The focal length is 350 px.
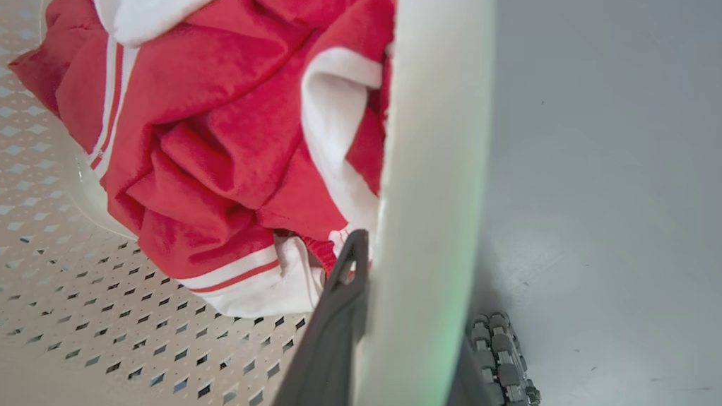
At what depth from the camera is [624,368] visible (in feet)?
1.410

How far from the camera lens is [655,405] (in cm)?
43.1

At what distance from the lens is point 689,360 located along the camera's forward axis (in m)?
0.402

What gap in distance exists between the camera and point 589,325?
41.9 centimetres

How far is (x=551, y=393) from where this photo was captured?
1.509 ft

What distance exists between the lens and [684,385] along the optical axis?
0.413m

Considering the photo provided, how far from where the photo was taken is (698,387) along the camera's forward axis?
40.9 cm
